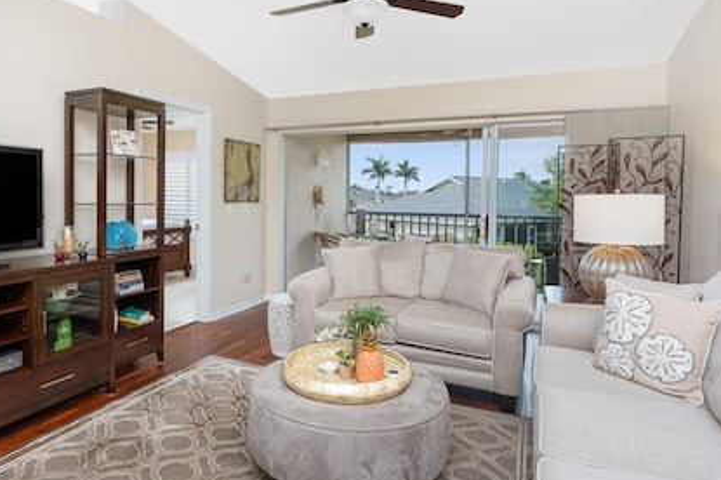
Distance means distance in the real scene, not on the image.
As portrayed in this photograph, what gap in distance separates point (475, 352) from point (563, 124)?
247 centimetres

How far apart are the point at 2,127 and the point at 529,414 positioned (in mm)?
3566

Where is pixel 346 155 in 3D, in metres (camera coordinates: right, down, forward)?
(-0.19, -0.98, 5.56)

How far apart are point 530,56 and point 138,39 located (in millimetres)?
3219

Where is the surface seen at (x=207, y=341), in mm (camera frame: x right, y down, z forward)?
(-1294, 841, 4015)

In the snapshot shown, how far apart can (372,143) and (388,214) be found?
81cm

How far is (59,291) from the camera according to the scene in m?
2.72

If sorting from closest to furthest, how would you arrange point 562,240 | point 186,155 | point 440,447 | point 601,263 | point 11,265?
point 440,447 → point 11,265 → point 601,263 → point 562,240 → point 186,155

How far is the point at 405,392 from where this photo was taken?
2.16 metres

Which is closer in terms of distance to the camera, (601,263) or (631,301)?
(631,301)

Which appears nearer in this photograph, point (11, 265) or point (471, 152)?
point (11, 265)

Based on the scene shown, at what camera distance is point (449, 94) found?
4.69 meters

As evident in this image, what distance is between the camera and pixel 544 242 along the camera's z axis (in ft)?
15.3

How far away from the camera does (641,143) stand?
4.07 meters

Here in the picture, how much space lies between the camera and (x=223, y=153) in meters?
4.68

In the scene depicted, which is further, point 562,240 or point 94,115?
point 562,240

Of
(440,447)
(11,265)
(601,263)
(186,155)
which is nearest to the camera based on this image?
(440,447)

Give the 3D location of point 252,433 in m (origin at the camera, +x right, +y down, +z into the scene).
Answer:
(-0.46, 0.80, 2.03)

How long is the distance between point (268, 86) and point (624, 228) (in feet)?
12.2

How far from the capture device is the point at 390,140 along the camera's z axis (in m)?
5.30

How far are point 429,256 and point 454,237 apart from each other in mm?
1314

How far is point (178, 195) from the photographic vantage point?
24.8 feet

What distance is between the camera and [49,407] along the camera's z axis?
2726 millimetres
